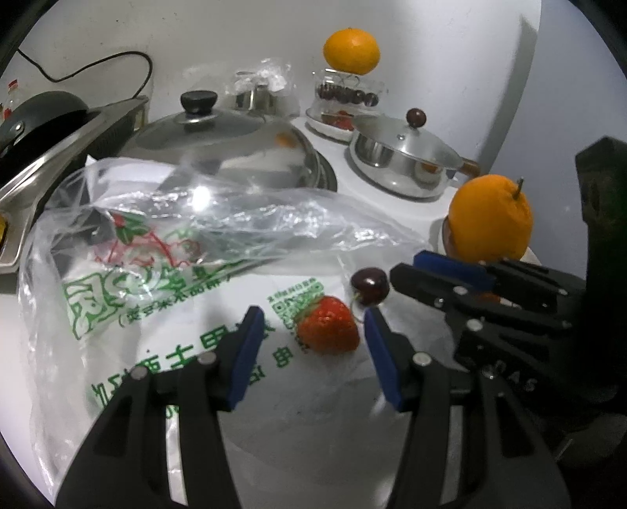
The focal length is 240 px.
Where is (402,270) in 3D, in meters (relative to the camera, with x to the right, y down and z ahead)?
(0.052, 0.010, 0.132)

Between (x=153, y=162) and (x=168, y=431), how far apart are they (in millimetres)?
171

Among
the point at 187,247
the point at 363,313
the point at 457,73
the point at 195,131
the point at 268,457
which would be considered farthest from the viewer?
the point at 457,73

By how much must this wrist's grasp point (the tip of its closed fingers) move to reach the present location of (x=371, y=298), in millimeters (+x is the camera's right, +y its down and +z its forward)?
(39, -5, 22)

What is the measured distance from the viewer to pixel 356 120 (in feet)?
0.93

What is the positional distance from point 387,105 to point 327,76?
0.804ft

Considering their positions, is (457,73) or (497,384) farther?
(457,73)

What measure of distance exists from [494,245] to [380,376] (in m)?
0.15

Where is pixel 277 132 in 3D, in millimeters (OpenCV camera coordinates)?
(-37, -131, 235)

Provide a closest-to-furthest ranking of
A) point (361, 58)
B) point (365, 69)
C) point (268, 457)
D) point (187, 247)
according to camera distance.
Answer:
point (268, 457)
point (187, 247)
point (361, 58)
point (365, 69)

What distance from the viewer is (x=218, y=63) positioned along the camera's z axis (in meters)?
0.34

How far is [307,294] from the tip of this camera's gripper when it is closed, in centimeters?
4.3

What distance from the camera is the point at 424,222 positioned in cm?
26.3

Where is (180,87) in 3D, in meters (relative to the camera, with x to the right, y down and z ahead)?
(-0.275, -0.348, 0.358)

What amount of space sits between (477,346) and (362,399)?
8.8 cm

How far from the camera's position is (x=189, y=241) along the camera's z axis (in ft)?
0.46

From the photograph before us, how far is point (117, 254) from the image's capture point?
0.12 meters

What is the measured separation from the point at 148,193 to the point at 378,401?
19.2 centimetres

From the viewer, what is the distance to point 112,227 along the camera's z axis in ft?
0.37

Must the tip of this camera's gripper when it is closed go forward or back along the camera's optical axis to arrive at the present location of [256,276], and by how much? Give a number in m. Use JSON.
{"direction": "forward", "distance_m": 0.046}

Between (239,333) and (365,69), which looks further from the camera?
(365,69)

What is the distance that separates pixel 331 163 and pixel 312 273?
20.3cm

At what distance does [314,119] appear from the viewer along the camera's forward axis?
0.39 metres

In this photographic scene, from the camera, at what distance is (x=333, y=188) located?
0.899 ft

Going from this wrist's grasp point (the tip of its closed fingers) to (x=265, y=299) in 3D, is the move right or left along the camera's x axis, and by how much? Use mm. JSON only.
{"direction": "left", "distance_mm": 33}

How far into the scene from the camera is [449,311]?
95 mm

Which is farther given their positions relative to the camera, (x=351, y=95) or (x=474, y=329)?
(x=351, y=95)
